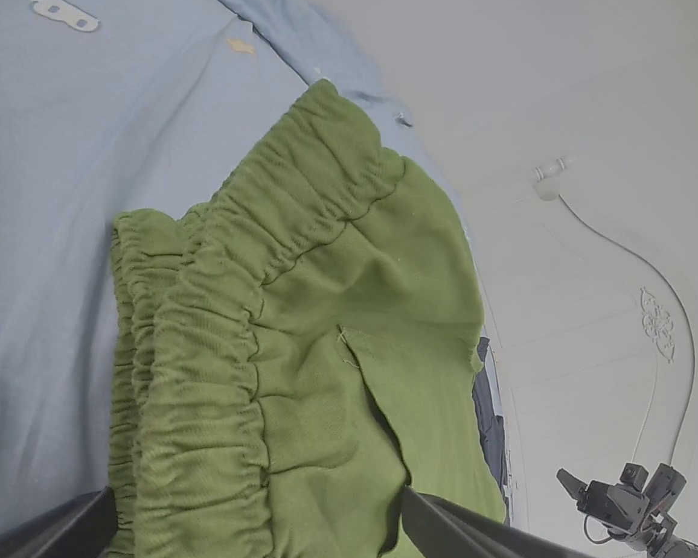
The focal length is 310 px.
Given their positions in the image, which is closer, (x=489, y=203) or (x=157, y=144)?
(x=157, y=144)

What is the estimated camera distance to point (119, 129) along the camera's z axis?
107mm

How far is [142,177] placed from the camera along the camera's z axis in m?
0.109

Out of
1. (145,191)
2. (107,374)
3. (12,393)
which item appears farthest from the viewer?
(145,191)

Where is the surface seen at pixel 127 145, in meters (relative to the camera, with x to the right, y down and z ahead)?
(-0.088, -0.061, 0.108)

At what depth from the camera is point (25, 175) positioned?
0.213ft

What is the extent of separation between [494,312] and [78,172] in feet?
3.889

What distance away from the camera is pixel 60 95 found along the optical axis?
87 millimetres

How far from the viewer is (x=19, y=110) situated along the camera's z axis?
69 mm

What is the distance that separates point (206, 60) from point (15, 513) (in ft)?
0.927

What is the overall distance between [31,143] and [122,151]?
38mm

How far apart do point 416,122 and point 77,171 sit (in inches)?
68.51

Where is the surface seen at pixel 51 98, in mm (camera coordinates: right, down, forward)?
(-109, -81, 82)

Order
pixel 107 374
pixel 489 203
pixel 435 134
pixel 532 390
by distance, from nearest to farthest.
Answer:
pixel 107 374, pixel 532 390, pixel 489 203, pixel 435 134

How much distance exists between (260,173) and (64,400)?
0.078 metres

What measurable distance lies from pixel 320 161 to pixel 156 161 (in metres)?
0.090

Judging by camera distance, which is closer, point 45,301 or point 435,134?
point 45,301

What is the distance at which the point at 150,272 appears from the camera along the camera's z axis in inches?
3.08

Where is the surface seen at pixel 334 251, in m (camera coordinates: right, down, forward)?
(-0.004, -0.008, 0.088)

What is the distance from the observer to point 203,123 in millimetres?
163

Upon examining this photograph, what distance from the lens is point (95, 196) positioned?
8.6cm

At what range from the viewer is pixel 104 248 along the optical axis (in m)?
0.083
